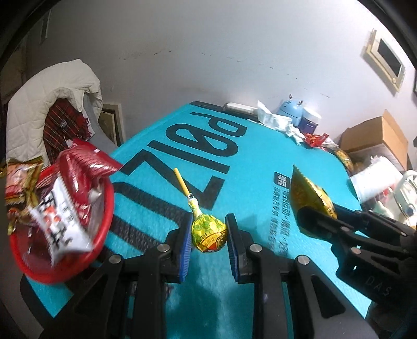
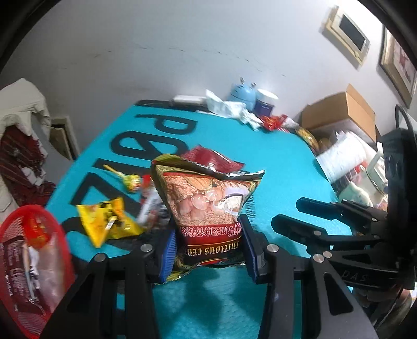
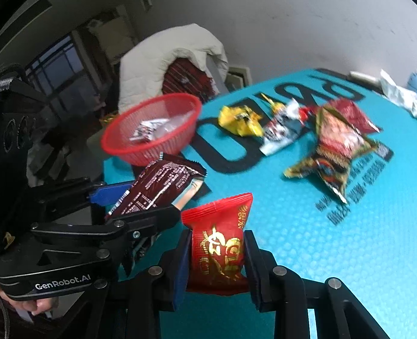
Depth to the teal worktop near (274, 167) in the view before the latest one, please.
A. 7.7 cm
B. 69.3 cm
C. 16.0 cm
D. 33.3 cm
D.
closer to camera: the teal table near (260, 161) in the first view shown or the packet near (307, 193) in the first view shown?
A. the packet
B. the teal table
A.
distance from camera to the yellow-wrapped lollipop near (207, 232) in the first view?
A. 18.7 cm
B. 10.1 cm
B.
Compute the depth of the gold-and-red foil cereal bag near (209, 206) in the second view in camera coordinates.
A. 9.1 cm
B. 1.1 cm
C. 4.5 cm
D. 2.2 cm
A.
